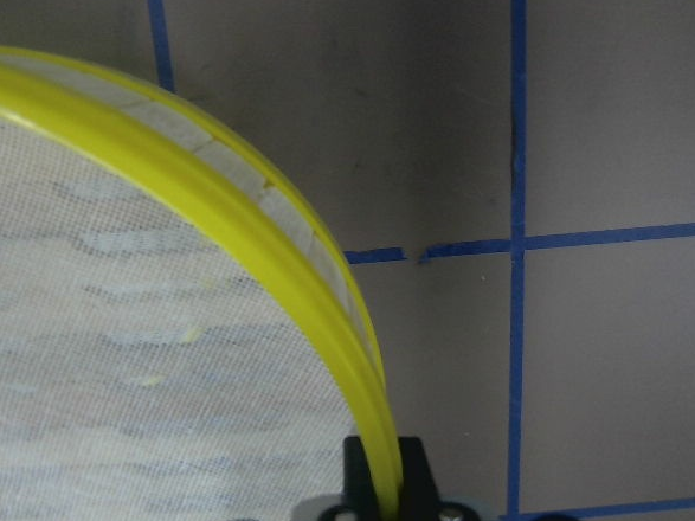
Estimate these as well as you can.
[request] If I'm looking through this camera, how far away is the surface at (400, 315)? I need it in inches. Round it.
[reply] 16 inches
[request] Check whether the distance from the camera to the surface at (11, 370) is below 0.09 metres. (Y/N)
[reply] N
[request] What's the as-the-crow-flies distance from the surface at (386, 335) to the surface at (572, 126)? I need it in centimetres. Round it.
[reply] 20 centimetres
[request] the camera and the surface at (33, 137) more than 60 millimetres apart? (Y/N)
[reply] Y
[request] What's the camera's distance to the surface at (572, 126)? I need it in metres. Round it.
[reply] 0.38 metres
